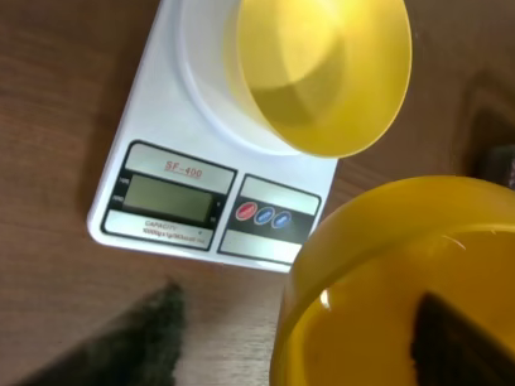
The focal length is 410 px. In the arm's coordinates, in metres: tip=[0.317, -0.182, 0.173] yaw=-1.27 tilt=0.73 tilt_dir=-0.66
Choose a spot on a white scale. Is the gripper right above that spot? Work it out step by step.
White scale: at (212, 193)
Spot straight below the gripper: (127, 209)
Error right in the image ~ 0.050 m
Error up in the image ~ 0.006 m
Image right, in the arm's axes = (cos(yaw), sin(yaw)) = (cos(-1.27), sin(-1.27)) = (0.296, -0.955)
Image up, in the arm's axes = (-sin(yaw), cos(yaw)) = (0.955, 0.296)
Move = error right * image right + error up * image up = 0.050 * (0.296, -0.955) + 0.006 * (0.955, 0.296) = (0.021, -0.046) m
Goal = tip + move = (0.317, -0.182) + (0.021, -0.046) = (0.338, -0.228) m
Distance to move = sqrt(0.021**2 + (-0.046)**2) = 0.051 m
Lined up (within 0.02 m)? 0.051 >= 0.02, so no
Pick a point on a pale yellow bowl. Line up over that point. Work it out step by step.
Pale yellow bowl: at (322, 17)
Spot straight below the gripper: (127, 209)
Error right in the image ~ 0.114 m
Error up in the image ~ 0.120 m
Image right, in the arm's axes = (cos(yaw), sin(yaw)) = (cos(-1.27), sin(-1.27)) = (0.296, -0.955)
Image up, in the arm's axes = (-sin(yaw), cos(yaw)) = (0.955, 0.296)
Move = error right * image right + error up * image up = 0.114 * (0.296, -0.955) + 0.120 * (0.955, 0.296) = (0.148, -0.073) m
Goal = tip + move = (0.317, -0.182) + (0.148, -0.073) = (0.465, -0.255) m
Distance to move = sqrt(0.148**2 + (-0.073)**2) = 0.165 m
Already lined up (within 0.02 m)? 0.165 >= 0.02, so no
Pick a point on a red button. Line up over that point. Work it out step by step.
Red button: at (246, 210)
Spot straight below the gripper: (127, 209)
Error right in the image ~ 0.074 m
Error up in the image ~ -0.006 m
Image right, in the arm's axes = (cos(yaw), sin(yaw)) = (cos(-1.27), sin(-1.27)) = (0.296, -0.955)
Image up, in the arm's axes = (-sin(yaw), cos(yaw)) = (0.955, 0.296)
Move = error right * image right + error up * image up = 0.074 * (0.296, -0.955) + (-0.006) * (0.955, 0.296) = (0.016, -0.072) m
Goal = tip + move = (0.317, -0.182) + (0.016, -0.072) = (0.333, -0.254) m
Distance to move = sqrt(0.016**2 + (-0.072)**2) = 0.074 m
Already lined up (within 0.02 m)? 0.074 >= 0.02, so no
